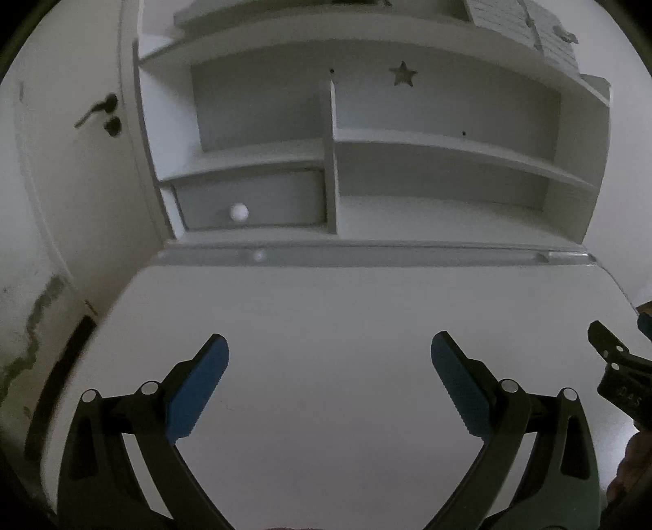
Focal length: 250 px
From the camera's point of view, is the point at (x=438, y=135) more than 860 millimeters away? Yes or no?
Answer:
No.
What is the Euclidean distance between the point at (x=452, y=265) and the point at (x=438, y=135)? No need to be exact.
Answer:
234 millimeters.
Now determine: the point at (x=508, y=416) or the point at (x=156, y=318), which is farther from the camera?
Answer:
The point at (x=156, y=318).
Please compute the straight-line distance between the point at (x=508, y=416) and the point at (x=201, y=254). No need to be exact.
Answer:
347 millimeters.
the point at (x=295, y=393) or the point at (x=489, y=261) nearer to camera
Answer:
The point at (x=295, y=393).
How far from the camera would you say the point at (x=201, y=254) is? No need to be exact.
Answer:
310 millimeters.
